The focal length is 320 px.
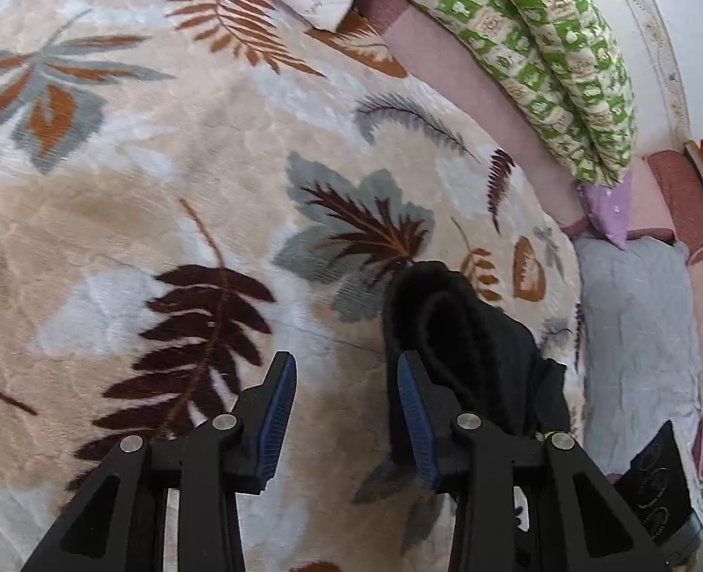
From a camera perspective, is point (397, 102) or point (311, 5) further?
point (397, 102)

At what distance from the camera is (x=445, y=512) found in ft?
0.695

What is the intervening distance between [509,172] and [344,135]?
0.401m

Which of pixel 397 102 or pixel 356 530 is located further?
pixel 397 102

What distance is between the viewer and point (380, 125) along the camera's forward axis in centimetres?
28.5

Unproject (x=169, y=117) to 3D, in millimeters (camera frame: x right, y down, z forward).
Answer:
(-105, -96, 147)

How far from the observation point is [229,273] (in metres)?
0.155

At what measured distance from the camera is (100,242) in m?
0.110

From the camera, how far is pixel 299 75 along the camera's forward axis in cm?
23.1

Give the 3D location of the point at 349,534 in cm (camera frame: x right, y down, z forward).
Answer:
(0.0, 15.2, 15.5)

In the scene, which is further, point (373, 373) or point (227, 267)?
point (373, 373)

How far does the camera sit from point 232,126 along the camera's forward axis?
0.580 ft

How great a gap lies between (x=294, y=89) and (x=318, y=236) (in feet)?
0.429

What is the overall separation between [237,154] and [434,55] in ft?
1.216

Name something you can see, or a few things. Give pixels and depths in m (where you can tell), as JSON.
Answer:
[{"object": "pants", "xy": [446, 331]}, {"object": "grey cloth", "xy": [635, 331]}, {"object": "blanket", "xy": [152, 168], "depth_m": 0.134}]

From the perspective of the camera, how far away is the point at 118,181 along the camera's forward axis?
120 millimetres

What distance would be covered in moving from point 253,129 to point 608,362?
76.7 cm

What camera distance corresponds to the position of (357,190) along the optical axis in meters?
0.240
